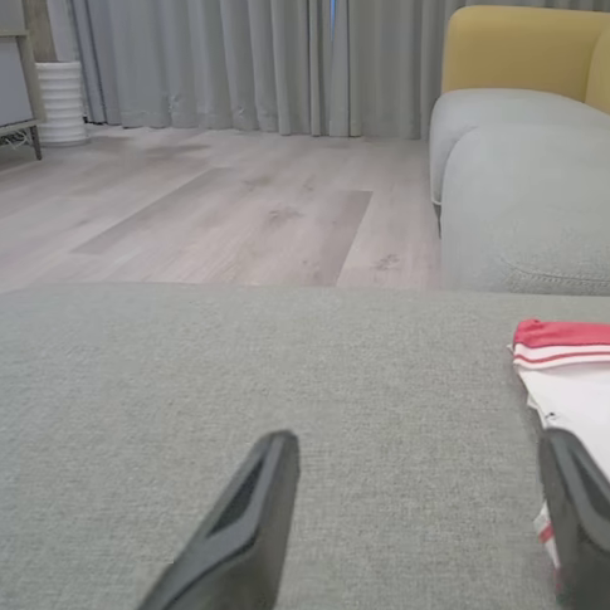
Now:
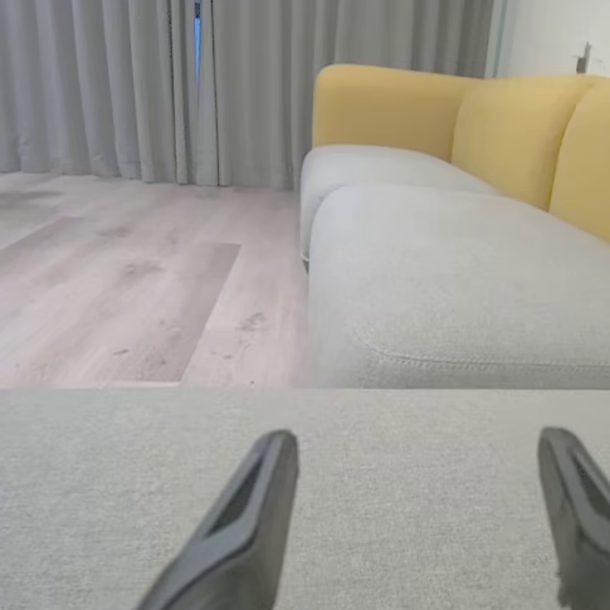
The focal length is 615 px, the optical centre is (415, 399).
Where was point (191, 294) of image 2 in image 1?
[329, 237]
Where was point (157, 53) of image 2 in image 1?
[295, 6]
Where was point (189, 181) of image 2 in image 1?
[322, 133]
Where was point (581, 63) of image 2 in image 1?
out of view
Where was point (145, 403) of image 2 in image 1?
[333, 290]
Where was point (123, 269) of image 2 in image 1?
[267, 214]
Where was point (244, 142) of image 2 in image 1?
[375, 92]
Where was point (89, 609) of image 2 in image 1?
[324, 409]
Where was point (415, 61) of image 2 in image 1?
out of view
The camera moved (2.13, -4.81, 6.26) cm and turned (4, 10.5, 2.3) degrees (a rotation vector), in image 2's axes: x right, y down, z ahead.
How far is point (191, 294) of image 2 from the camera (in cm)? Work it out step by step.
In image 1: (329, 237)
Lens distortion: small
With the camera's turn undone = (329, 237) rotated by (-4, -10.5, -2.3) degrees = (206, 282)
Parallax in x = 206 - 191 = 15 px
Pixels from centre = 206 - 415 = -209 px
Depth = (focal length * move right - pixels from centre * move ahead) / parallax = (615 * 2.13 - (-209) * 6.26) / 15 = (1309.95 - (-1308.34)) / 15 = 2618.29 / 15 = 174.6 cm
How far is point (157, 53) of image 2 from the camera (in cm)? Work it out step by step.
In image 1: (295, 6)
Lens distortion: too large to triangulate
Estimated depth ≈ 311.7 cm
